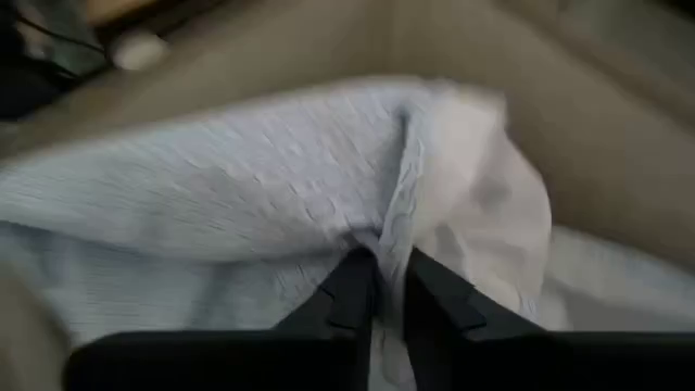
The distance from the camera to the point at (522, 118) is 22.6 cm.
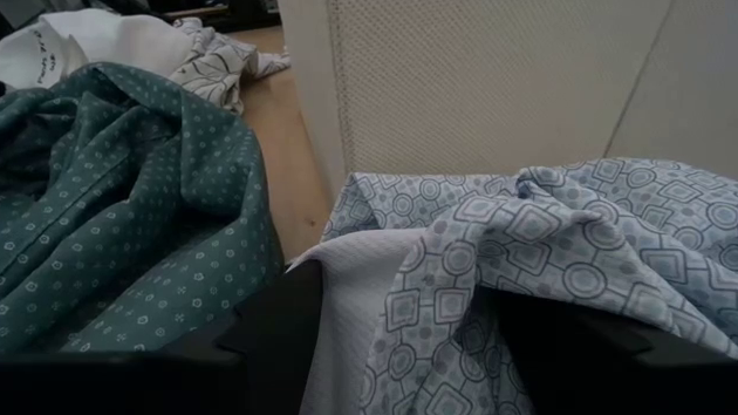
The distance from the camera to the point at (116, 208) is 18.2 cm.
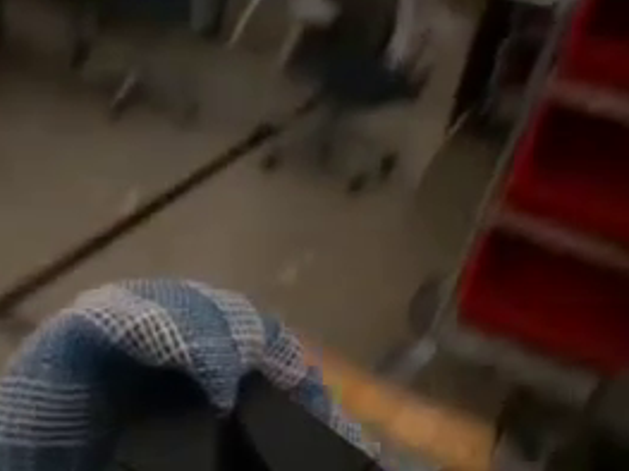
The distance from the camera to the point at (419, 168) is 391.4 cm.
